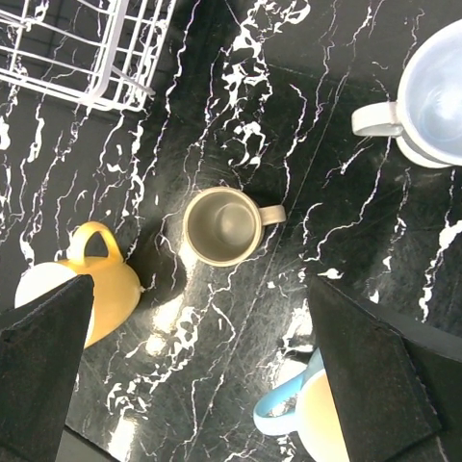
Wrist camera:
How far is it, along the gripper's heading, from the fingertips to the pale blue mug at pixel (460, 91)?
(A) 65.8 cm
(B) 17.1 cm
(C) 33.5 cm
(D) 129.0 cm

(B) 17.1 cm

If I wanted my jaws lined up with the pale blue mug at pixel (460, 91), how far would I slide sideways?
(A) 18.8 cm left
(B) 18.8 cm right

(B) 18.8 cm right

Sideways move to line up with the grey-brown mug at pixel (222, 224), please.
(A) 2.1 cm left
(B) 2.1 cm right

(B) 2.1 cm right

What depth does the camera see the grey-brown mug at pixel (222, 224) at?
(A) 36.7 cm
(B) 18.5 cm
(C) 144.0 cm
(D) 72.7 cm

(A) 36.7 cm

